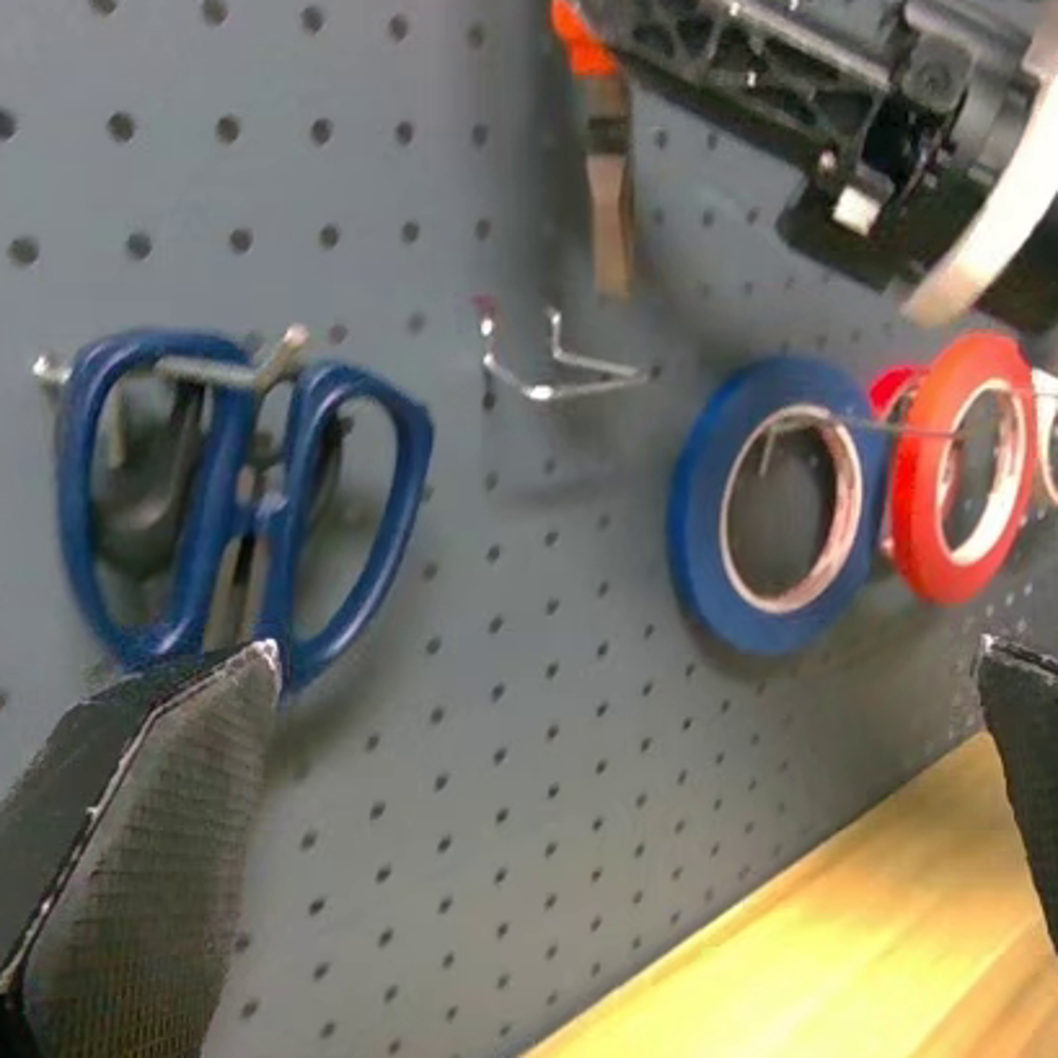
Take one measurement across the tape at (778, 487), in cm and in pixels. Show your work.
Real span ≈ 11.3 cm
Edges: (749, 653), (801, 358)
Span in the image = √((801 − 749)² + (653 − 358)²) = 300 px
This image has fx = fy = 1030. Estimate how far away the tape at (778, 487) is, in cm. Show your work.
Distance = focal length × real span / span in the image = 1030 × 11.3 / 300 = 38.8 cm
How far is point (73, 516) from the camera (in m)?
0.200
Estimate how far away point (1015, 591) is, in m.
0.570
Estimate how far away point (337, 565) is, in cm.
28.2
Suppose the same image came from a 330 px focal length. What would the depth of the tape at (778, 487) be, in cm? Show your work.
Distance = focal length × real span / span in the image = 330 × 11.3 / 300 = 12.4 cm
